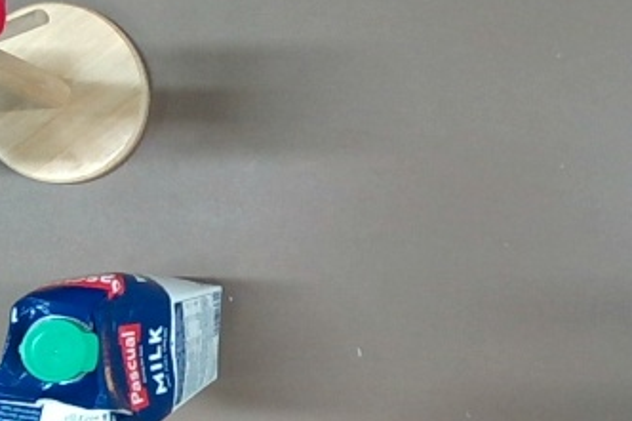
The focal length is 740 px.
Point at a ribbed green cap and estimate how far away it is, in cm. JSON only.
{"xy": [59, 347], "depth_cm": 35.3}
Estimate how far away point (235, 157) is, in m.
0.537
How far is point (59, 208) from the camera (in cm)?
53.8
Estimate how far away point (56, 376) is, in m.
0.352
